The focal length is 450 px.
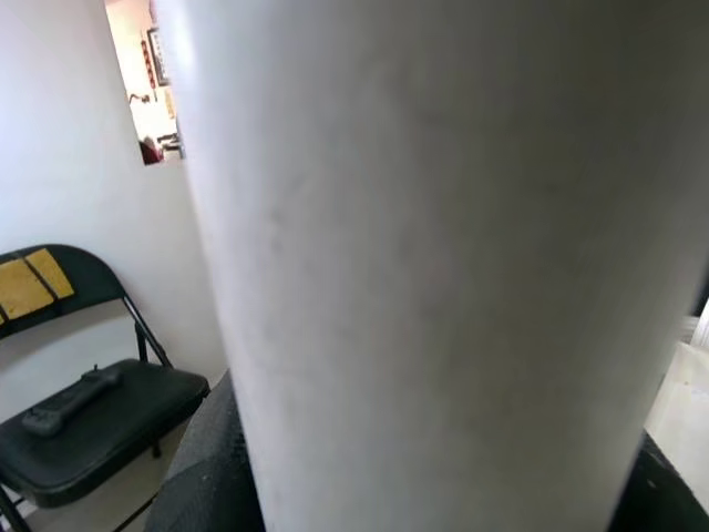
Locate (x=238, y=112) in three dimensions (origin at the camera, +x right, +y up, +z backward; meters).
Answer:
(-0.012, 0.016, -0.048)

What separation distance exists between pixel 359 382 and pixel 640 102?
41mm

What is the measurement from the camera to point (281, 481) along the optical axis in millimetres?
62

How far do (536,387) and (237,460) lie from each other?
4.3 centimetres

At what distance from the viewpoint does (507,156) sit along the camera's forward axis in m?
0.04

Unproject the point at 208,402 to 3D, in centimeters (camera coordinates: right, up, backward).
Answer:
(-2.4, -2.3, -7.4)

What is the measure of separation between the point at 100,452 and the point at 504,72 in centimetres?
97.3

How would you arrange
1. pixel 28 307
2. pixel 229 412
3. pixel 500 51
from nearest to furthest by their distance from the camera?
pixel 500 51, pixel 229 412, pixel 28 307

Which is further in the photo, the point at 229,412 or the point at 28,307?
the point at 28,307

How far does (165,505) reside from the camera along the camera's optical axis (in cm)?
6.1

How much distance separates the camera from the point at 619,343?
52 millimetres

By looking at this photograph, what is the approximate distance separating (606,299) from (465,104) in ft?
0.09

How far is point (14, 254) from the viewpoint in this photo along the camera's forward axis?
2.971 feet

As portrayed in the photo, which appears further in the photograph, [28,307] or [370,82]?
[28,307]

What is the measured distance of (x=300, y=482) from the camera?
0.06 m

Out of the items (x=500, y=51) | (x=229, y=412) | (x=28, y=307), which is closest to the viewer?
(x=500, y=51)

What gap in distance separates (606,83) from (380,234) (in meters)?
0.03

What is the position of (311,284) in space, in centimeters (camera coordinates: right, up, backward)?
(-0.5, -0.3, -5.1)

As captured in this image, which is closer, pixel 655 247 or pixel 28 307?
pixel 655 247

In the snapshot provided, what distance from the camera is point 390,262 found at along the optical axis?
0.05 meters

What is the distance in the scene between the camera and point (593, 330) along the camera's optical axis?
5.0 cm

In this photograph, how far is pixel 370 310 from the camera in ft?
0.17

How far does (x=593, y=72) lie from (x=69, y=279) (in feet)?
3.78
